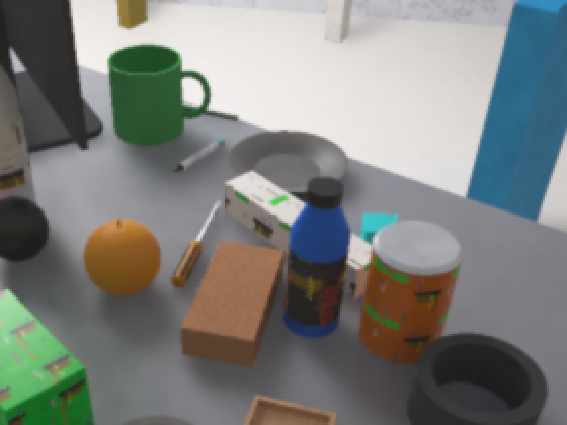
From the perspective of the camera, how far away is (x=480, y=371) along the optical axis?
668 mm

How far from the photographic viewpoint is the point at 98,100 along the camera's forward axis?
108.7 cm

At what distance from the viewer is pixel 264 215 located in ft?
2.70

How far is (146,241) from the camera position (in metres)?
0.72

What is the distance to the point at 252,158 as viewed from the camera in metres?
0.96

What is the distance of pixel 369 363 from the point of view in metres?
0.69
